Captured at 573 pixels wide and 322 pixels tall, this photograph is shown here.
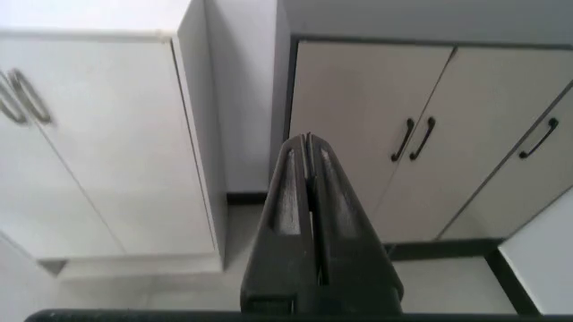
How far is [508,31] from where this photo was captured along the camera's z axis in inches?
24.43

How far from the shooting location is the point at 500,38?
23.19 inches
